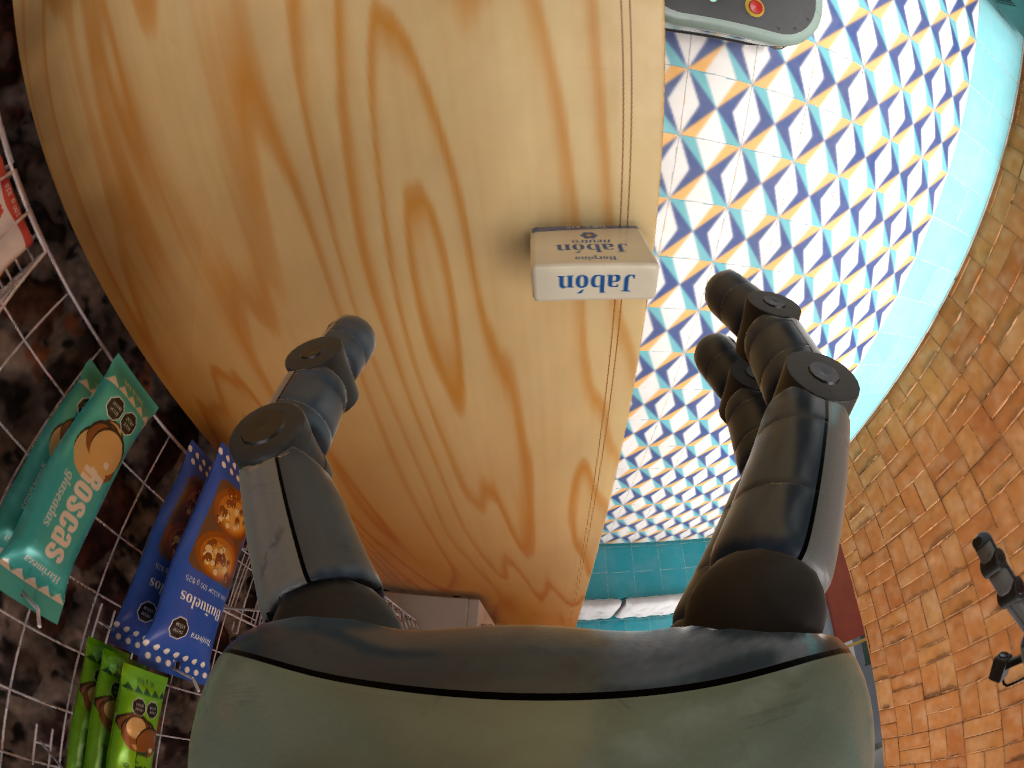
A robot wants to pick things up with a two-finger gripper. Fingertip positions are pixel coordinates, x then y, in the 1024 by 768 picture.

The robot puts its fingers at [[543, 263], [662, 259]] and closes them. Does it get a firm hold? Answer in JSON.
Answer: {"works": false, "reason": "finger_hits_object"}

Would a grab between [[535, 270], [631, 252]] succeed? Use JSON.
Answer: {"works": false, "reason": "too_narrow"}

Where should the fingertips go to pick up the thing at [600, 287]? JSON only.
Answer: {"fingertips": [[578, 301], [589, 216]]}

